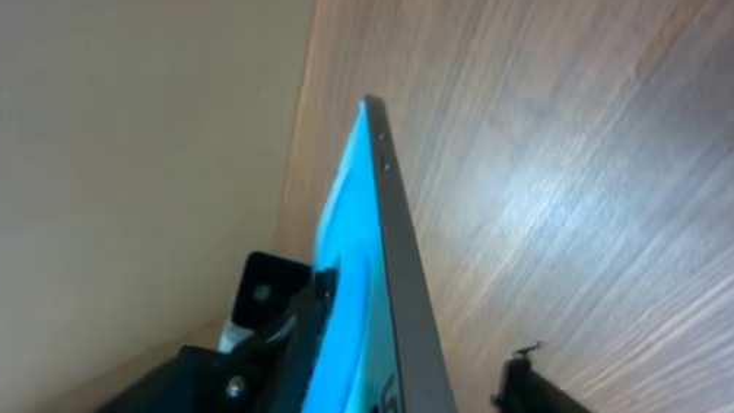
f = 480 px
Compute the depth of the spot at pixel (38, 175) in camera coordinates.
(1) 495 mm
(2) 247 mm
1

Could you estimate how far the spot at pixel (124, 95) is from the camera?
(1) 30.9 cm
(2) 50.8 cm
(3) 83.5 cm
2

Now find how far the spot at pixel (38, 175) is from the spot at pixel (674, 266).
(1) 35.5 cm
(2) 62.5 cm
2

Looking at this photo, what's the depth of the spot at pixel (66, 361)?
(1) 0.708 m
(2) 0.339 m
1

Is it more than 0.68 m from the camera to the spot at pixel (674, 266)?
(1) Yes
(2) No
2

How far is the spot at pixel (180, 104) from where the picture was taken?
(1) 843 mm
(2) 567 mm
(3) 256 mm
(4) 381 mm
2

